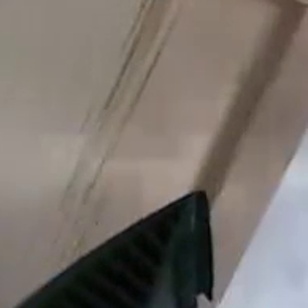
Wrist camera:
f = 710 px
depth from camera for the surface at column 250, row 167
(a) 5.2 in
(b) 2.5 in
(a) 5.2 in
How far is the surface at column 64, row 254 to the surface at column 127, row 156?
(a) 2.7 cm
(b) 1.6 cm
(a) 2.7 cm
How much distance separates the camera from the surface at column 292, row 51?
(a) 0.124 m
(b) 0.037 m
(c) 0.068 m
(a) 0.124 m
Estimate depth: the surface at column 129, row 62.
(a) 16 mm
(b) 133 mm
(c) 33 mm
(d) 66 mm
(b) 133 mm
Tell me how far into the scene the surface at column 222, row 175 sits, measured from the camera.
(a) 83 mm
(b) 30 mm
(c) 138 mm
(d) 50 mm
(c) 138 mm
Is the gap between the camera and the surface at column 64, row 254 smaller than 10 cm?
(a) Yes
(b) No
(b) No
